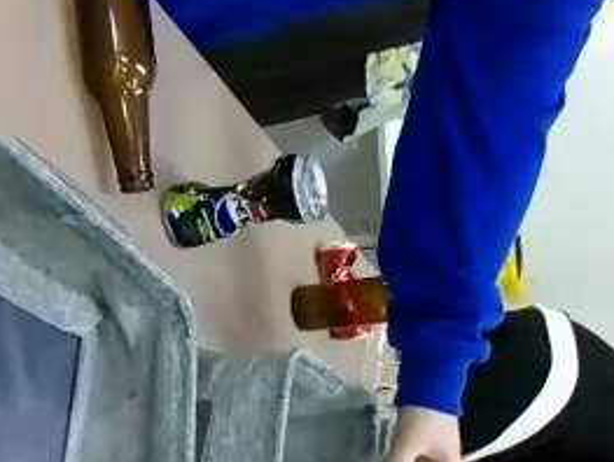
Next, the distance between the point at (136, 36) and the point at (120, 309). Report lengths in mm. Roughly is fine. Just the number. 202
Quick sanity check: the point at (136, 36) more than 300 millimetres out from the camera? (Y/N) Y
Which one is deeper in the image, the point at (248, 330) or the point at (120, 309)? point at (248, 330)
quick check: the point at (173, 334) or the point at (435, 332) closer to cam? point at (173, 334)
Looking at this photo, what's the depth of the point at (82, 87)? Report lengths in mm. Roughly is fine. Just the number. 601
